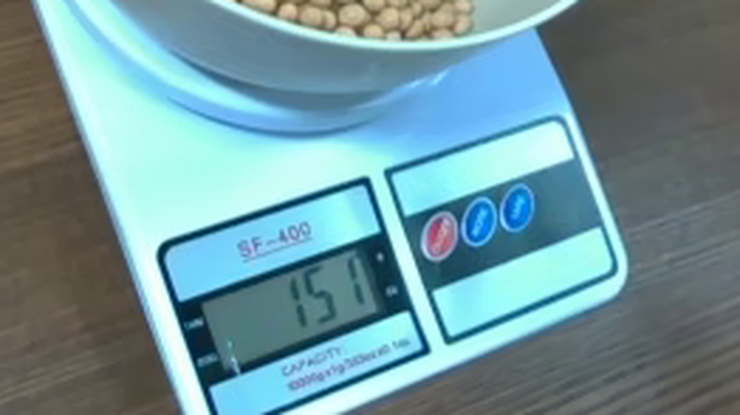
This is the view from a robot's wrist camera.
* **breadth of the display (cm):** 2.0
* **the display longest dimension (cm):** 4.9
* **the white scale camera range (cm):** 27.1
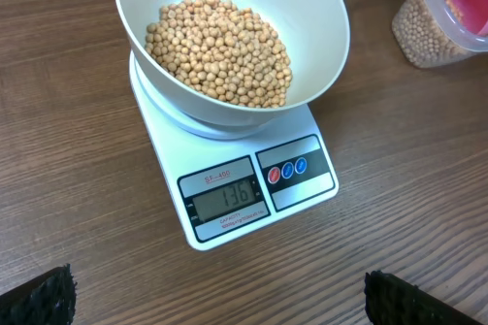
* **the display camera range (cm):** 26.3
